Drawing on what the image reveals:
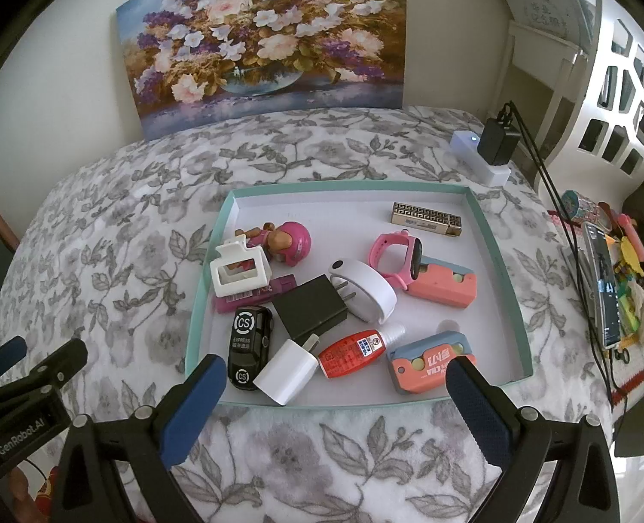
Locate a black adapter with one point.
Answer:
[496, 144]

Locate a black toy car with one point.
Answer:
(246, 348)

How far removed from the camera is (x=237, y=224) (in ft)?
0.995

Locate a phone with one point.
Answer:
(603,285)

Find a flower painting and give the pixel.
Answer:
(264, 44)

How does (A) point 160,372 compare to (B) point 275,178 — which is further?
(B) point 275,178

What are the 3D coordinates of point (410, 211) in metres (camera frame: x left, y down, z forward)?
(-0.098, -0.056, 0.279)

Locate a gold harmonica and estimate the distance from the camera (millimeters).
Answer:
(428, 219), 272 millimeters

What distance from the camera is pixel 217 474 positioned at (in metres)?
0.156

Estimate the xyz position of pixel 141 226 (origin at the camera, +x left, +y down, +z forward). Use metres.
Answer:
(0.269, -0.056, 0.326)

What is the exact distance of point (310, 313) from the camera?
20.5 cm

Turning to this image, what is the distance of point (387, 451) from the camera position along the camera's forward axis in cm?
16.4

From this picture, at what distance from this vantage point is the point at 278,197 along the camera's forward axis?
310mm

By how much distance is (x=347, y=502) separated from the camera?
5.53 inches

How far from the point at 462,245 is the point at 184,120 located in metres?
0.598

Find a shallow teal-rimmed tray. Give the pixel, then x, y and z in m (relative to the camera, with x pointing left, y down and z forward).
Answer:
[498, 277], at (-0.182, 0.014, 0.229)

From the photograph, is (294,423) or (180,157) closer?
(294,423)

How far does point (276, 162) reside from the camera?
370 mm

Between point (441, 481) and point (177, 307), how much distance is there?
0.303 metres

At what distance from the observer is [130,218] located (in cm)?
34.1

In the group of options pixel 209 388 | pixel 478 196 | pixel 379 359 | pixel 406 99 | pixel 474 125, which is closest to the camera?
pixel 209 388

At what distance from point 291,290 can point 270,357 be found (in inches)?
2.44

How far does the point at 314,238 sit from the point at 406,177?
166 mm
